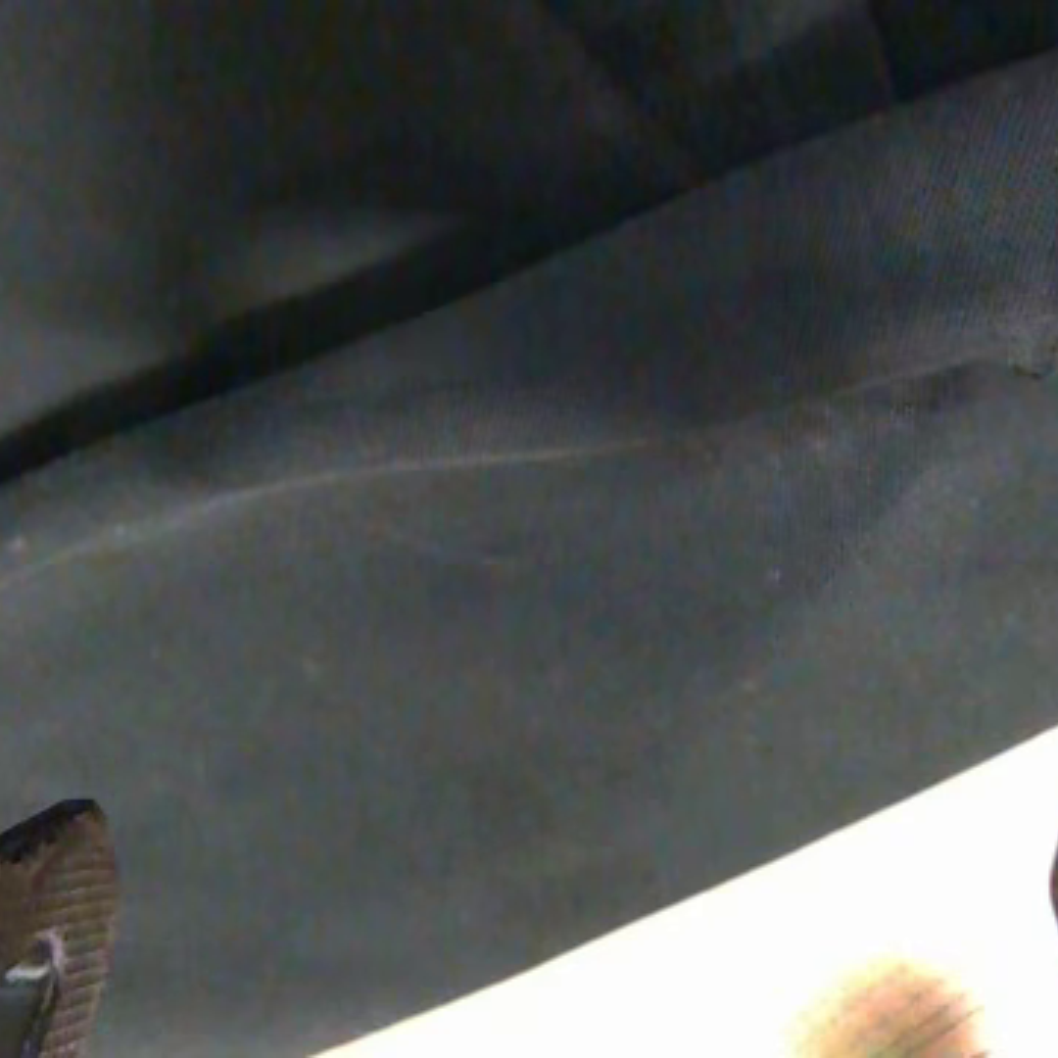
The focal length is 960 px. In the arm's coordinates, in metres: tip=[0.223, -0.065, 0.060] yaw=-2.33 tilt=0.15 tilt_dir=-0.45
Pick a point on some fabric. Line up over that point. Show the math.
Fabric: pixel (483, 621)
Going straight down, the gripper lands at: (597, 607)
Error right in the picture: about -0.020 m
Error up in the picture: about -0.004 m
Picture right, in the arm's axes = (cos(yaw), sin(yaw)) = (cos(-2.33), sin(-2.33)) = (-0.688, -0.725)
Picture up, in the arm's axes = (-sin(yaw), cos(yaw)) = (0.725, -0.688)
Move = error right * picture right + error up * picture up = -0.020 * (-0.688, -0.725) + (-0.004) * (0.725, -0.688) = (0.011, 0.017) m
New position = tip + move = (0.223, -0.065) + (0.011, 0.017) = (0.234, -0.048) m
Distance to move = sqrt(0.011^2 + 0.017^2) = 0.02025 m
Lined up before the move (within 0.02 m)? 0.02025 >= 0.02, so no
